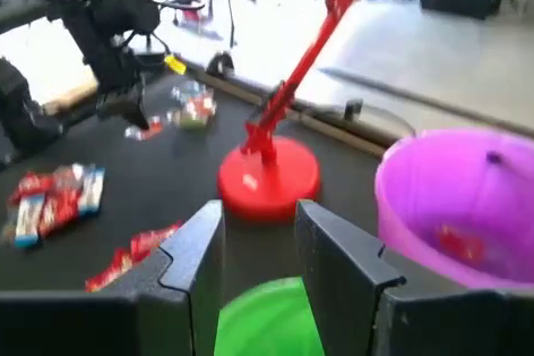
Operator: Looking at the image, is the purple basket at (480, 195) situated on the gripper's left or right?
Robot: right
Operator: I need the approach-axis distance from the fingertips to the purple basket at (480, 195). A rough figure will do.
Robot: 26 cm
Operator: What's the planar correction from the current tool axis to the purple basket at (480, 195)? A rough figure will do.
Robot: 26 cm to the right, then 13 cm down
